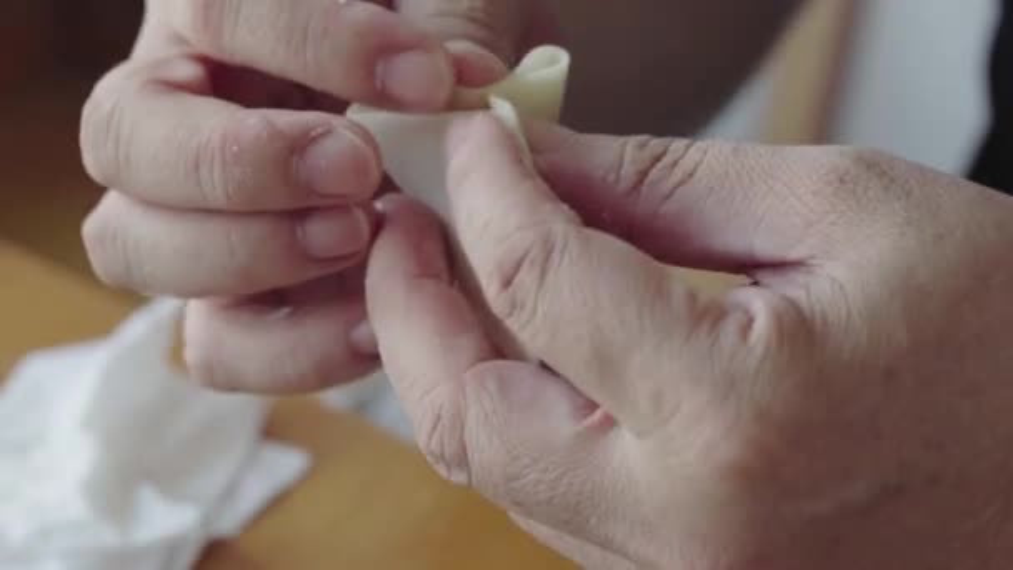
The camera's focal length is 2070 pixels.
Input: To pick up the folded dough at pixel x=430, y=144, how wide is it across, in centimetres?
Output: 4.3 centimetres
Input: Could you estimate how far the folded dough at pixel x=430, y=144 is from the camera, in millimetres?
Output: 354 millimetres
